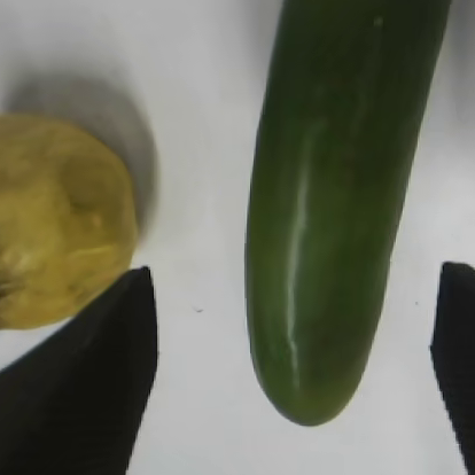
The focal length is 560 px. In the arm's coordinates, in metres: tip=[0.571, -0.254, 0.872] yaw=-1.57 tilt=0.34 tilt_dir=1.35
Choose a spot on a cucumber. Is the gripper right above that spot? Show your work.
Cucumber: at (343, 162)
Where the gripper would land: (337, 230)
Gap right in the image ≈ 0.001 m
Gap up in the image ≈ 0.020 m
Image right, in the arm's axes = (cos(yaw), sin(yaw)) = (cos(-1.57), sin(-1.57)) = (0.001, -1.000)
Image up, in the arm's axes = (-sin(yaw), cos(yaw)) = (1.000, 0.001)
Move = gap right × image right + gap up × image up = 0.001 × (0.001, -1.000) + 0.020 × (1.000, 0.001) = (0.020, -0.001) m
Goal = tip + move = (0.571, -0.254) + (0.020, -0.001) = (0.591, -0.255) m
Distance to move = √(0.020² + (-0.001)²) = 0.02002 m
Lined up (within 0.02 m)? 0.02002 ≥ 0.02, so no
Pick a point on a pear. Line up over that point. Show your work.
Pear: at (22, 225)
Where the gripper would land: (337, 230)
Gap right in the image ≈ -0.093 m
Gap up in the image ≈ -0.004 m
Image right, in the arm's axes = (cos(yaw), sin(yaw)) = (cos(-1.57), sin(-1.57)) = (0.001, -1.000)
Image up, in the arm's axes = (-sin(yaw), cos(yaw)) = (1.000, 0.001)
Move = gap right × image right + gap up × image up = -0.093 × (0.001, -1.000) + (-0.004) × (1.000, 0.001) = (-0.004, 0.093) m
Goal = tip + move = (0.571, -0.254) + (-0.004, 0.093) = (0.567, -0.161) m
Distance to move = √((-0.004)² + 0.093²) = 0.093 m
Lined up before the move (within 0.02 m)? 0.093 ≥ 0.02, so no
